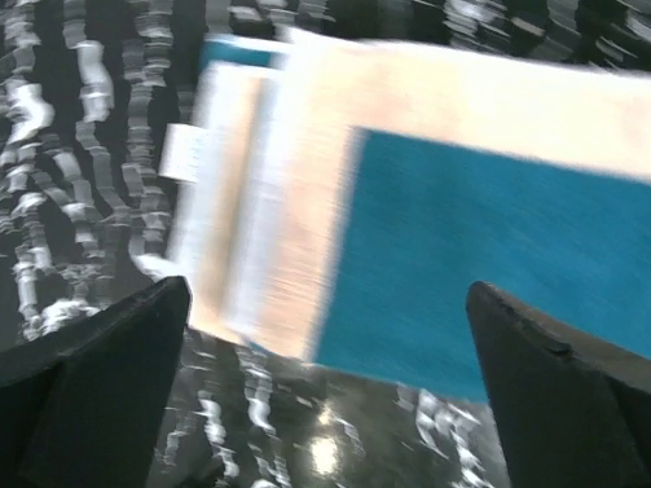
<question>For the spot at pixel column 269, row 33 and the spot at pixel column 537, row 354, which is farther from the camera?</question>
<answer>the spot at pixel column 269, row 33</answer>
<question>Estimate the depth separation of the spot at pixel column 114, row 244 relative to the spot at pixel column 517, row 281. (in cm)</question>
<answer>roughly 6.9 cm</answer>
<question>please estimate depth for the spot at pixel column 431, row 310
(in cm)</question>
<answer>roughly 27.6 cm</answer>
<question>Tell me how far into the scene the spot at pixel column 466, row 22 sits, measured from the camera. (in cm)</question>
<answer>roughly 28.3 cm</answer>
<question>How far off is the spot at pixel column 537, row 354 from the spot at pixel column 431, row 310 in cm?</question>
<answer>roughly 17.4 cm</answer>
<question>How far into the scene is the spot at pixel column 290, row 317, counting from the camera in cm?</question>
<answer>roughly 29.0 cm</answer>
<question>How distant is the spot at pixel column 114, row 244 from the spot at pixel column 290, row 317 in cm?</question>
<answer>roughly 13.5 cm</answer>
